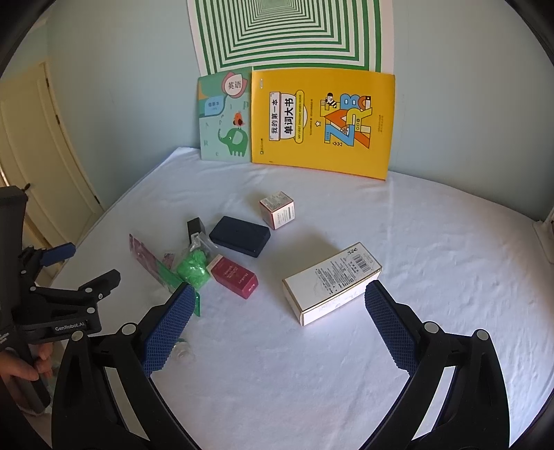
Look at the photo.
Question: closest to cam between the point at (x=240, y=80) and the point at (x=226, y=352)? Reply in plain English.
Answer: Between the point at (x=240, y=80) and the point at (x=226, y=352), the lens is nearest to the point at (x=226, y=352).

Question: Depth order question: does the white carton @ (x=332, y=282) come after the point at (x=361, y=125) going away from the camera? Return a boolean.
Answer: False

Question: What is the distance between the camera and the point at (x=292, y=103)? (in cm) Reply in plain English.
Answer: The camera is separated from the point at (x=292, y=103) by 42.0 centimeters.

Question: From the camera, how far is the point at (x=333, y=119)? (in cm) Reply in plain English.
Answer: The point at (x=333, y=119) is at a depth of 40.5 centimeters.

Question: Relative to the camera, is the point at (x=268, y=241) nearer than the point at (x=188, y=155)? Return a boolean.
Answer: True

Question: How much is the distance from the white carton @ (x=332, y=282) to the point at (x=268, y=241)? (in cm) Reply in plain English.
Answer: A straight line from the white carton @ (x=332, y=282) to the point at (x=268, y=241) would be 14.6 centimeters long.

